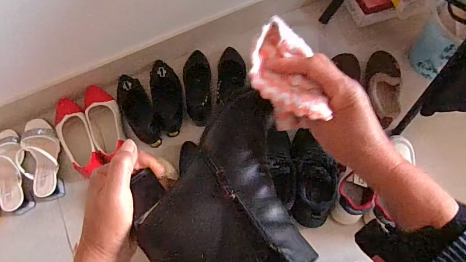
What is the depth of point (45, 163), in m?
0.814
